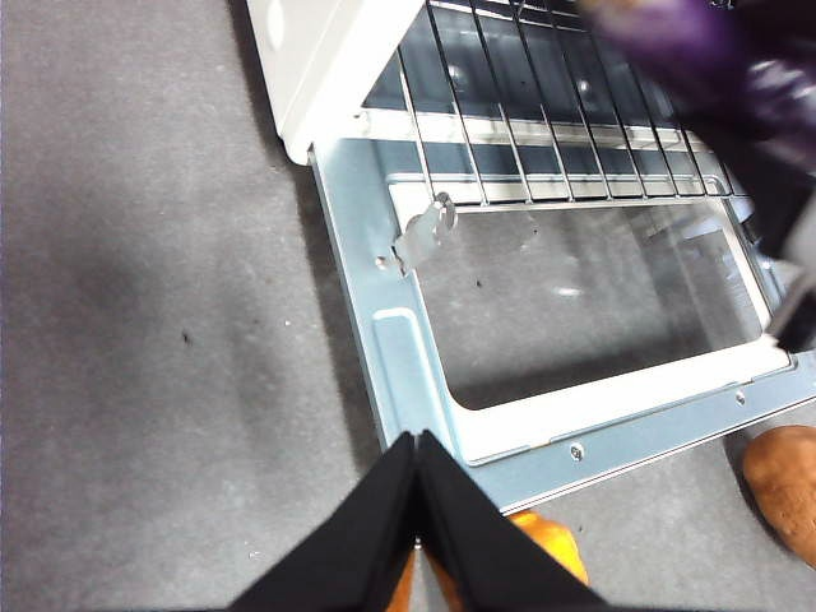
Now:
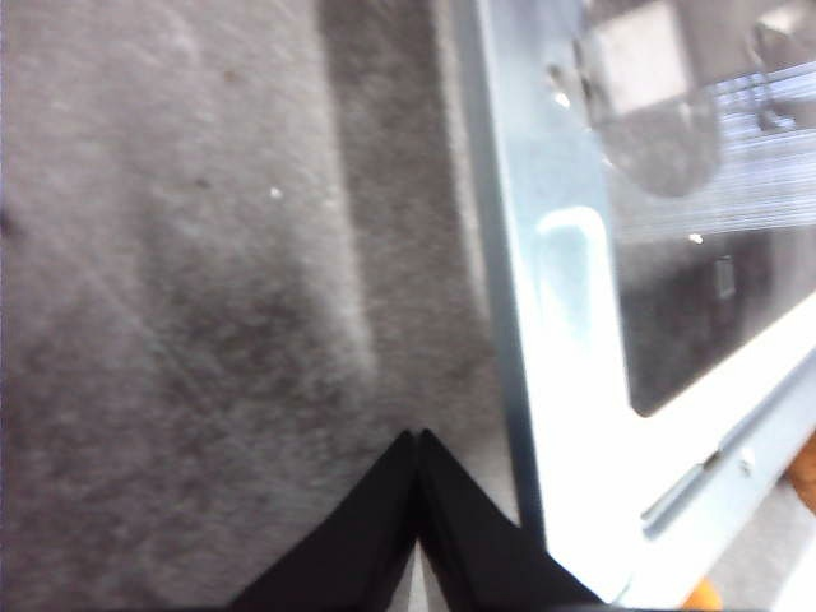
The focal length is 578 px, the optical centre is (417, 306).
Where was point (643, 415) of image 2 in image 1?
[468, 408]
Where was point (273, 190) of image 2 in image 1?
[286, 322]
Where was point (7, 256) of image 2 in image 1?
[186, 348]
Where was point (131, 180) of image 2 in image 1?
[229, 321]
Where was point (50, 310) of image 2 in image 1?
[199, 367]
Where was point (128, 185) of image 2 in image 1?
[228, 323]
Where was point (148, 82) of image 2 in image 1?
[236, 287]
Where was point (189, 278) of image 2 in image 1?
[250, 357]
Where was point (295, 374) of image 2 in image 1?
[297, 399]
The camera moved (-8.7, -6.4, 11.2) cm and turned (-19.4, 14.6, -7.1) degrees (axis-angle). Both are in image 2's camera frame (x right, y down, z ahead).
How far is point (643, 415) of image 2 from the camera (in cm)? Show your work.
Same point in image 1: (468, 408)
Lens distortion: small
Corrected for the turn = (468, 408) rotated by (19.4, -14.6, 7.1) degrees = (318, 206)
Shift in x = 318 - 643 = -325 px
Pixels from centre = 318 - 417 = -99 px
Depth = (focal length * move right - pixels from centre * move ahead) / shift = (578 * (-8.7) - (-99) * 11.2) / (-325) = (-5028.6 - (-1108.8)) / (-325) = -3919.8 / (-325) = 12.1 cm
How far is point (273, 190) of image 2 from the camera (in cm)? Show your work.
Same point in image 1: (286, 322)
Lens distortion: small
Corrected for the turn = (286, 322) rotated by (19.4, -14.6, 7.1) degrees = (116, 81)
Shift in x = 116 - 273 = -157 px
Pixels from centre = 116 - 417 = -301 px
Depth = (focal length * move right - pixels from centre * move ahead) / shift = (578 * (-8.7) - (-301) * 11.2) / (-157) = (-5028.6 - (-3371.2)) / (-157) = -1657.4 / (-157) = 10.6 cm
